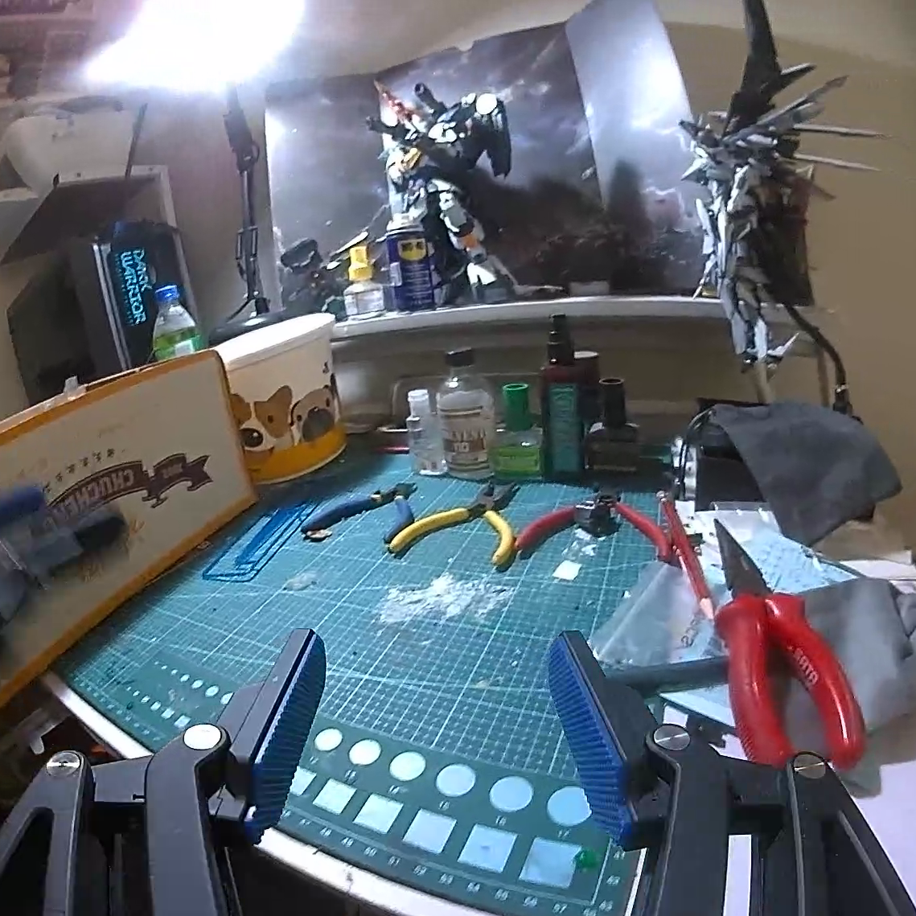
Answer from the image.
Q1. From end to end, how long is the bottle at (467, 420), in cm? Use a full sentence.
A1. Judging from the image, the bottle at (467, 420) is about 11.1 cm long.

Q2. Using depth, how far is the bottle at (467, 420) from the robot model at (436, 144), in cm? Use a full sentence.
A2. The vector from the bottle at (467, 420) to the robot model at (436, 144) has a length of 28.9 cm.

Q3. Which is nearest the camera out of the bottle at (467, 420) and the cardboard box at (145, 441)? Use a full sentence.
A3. Of the bottle at (467, 420) and the cardboard box at (145, 441), the shallower in depth is the cardboard box.

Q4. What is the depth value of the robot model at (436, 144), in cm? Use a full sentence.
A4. The z-distance from the camera to the robot model at (436, 144) is 39.2 cm.

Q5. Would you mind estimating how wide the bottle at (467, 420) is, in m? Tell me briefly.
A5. The bottle at (467, 420) is approximately 0.046 m in width.

